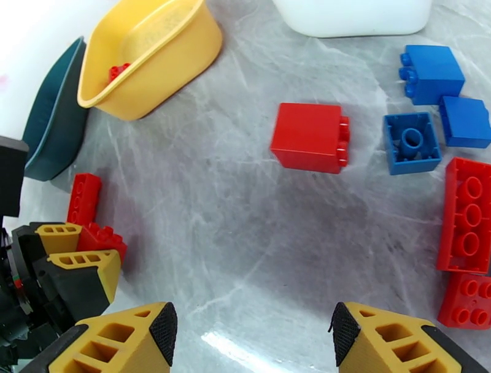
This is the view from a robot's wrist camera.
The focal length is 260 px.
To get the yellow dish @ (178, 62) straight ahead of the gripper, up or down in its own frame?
The gripper should go up.

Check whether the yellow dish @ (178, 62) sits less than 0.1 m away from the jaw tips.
Nope

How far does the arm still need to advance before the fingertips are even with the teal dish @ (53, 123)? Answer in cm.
18.7 cm forward.

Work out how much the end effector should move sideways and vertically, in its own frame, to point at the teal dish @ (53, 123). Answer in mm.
You'd move 245 mm left and 48 mm up.

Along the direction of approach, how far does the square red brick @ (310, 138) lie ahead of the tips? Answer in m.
Around 0.078 m forward.

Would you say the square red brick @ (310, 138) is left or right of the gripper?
Right for the square red brick @ (310, 138).

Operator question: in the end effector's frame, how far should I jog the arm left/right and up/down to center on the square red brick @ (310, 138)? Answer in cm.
It's 3.0 cm right and 4.5 cm up.

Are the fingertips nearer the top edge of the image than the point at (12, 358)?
Yep.

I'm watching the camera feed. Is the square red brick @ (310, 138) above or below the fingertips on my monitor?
The square red brick @ (310, 138) appears above the fingertips in the image.

